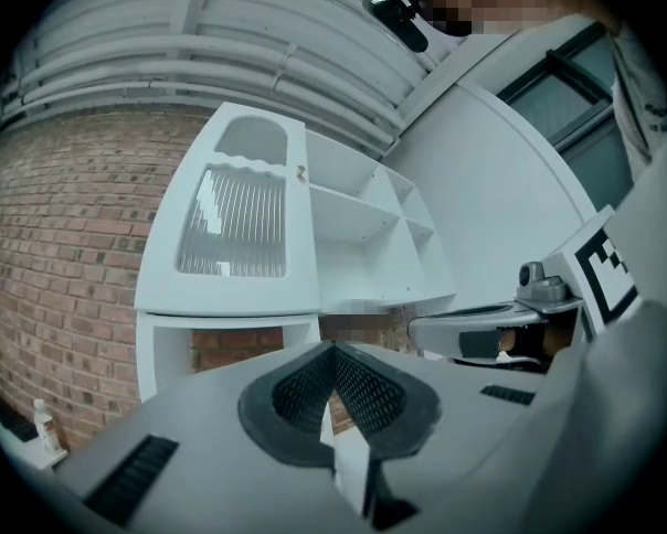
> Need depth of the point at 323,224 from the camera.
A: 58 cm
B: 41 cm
A
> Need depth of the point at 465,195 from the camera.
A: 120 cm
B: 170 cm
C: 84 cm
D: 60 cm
C
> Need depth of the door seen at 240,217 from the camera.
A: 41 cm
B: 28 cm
B
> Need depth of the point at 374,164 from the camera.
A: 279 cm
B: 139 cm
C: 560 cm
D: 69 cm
D
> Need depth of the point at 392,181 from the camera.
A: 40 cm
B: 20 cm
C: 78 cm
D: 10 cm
C
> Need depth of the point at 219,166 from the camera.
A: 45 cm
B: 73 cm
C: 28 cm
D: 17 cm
C
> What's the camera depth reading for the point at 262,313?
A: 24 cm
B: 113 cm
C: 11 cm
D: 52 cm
A
